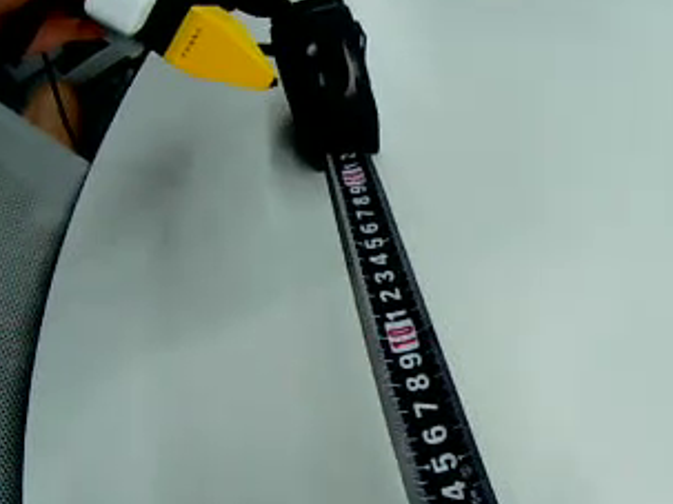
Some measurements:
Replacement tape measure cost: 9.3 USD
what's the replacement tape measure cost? 9.3 USD
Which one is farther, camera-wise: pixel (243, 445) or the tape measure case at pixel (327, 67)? The tape measure case at pixel (327, 67).
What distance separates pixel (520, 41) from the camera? 0.317 m.
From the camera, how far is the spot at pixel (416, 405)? 0.148 m.
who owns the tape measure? can't tell from the photo
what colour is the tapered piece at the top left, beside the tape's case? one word yellow
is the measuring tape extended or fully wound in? extended
